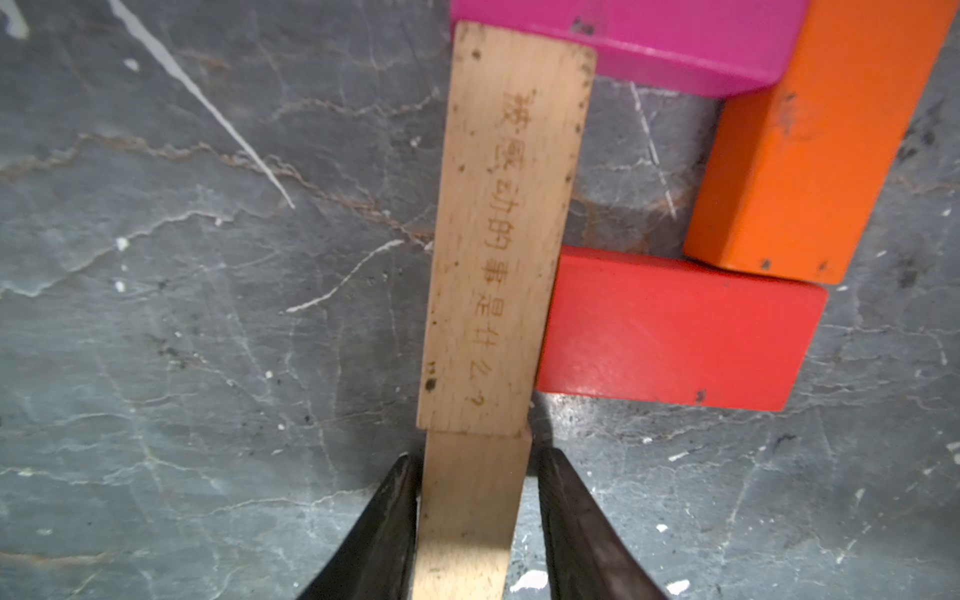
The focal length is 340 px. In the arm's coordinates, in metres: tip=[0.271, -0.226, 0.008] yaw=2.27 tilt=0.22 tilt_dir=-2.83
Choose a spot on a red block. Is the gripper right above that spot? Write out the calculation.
Red block: pixel (665, 330)
Going straight down, the gripper lands at: (479, 476)
Offset right in the picture ≈ 0.038 m
Offset up in the picture ≈ 0.047 m
Picture right, in the arm's axes = (cos(yaw), sin(yaw)) = (cos(2.27), sin(2.27)) = (-0.644, 0.765)
Picture up, in the arm's axes = (-sin(yaw), cos(yaw)) = (-0.765, -0.644)
Move = offset right × picture right + offset up × picture up = 0.038 × (-0.644, 0.765) + 0.047 × (-0.765, -0.644) = (-0.060, -0.001) m
New position = tip + move = (0.271, -0.226) + (-0.060, -0.001) = (0.211, -0.227) m
Length of the move = √((-0.060)² + (-0.001)²) = 0.060 m
Lined up (within 0.02 m)? 0.060 ≥ 0.02, so no
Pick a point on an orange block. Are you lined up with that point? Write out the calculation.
Orange block: pixel (808, 138)
Going straight down, the gripper lands at: (479, 476)
Offset right in the picture ≈ 0.060 m
Offset up in the picture ≈ 0.083 m
Picture right, in the arm's axes = (cos(yaw), sin(yaw)) = (cos(2.27), sin(2.27)) = (-0.644, 0.765)
Picture up, in the arm's axes = (-sin(yaw), cos(yaw)) = (-0.765, -0.644)
Move = offset right × picture right + offset up × picture up = 0.060 × (-0.644, 0.765) + 0.083 × (-0.765, -0.644) = (-0.102, -0.008) m
New position = tip + move = (0.271, -0.226) + (-0.102, -0.008) = (0.169, -0.234) m
Length of the move = √((-0.102)² + (-0.008)²) = 0.102 m
Lined up (within 0.02 m)? 0.102 ≥ 0.02, so no
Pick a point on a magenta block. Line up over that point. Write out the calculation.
Magenta block: pixel (715, 48)
Going straight down, the gripper lands at: (479, 476)
Offset right in the picture ≈ 0.039 m
Offset up in the picture ≈ 0.096 m
Picture right, in the arm's axes = (cos(yaw), sin(yaw)) = (cos(2.27), sin(2.27)) = (-0.644, 0.765)
Picture up, in the arm's axes = (-sin(yaw), cos(yaw)) = (-0.765, -0.644)
Move = offset right × picture right + offset up × picture up = 0.039 × (-0.644, 0.765) + 0.096 × (-0.765, -0.644) = (-0.099, -0.032) m
New position = tip + move = (0.271, -0.226) + (-0.099, -0.032) = (0.172, -0.258) m
Length of the move = √((-0.099)² + (-0.032)²) = 0.104 m
Already lined up (within 0.02 m)? 0.104 ≥ 0.02, so no
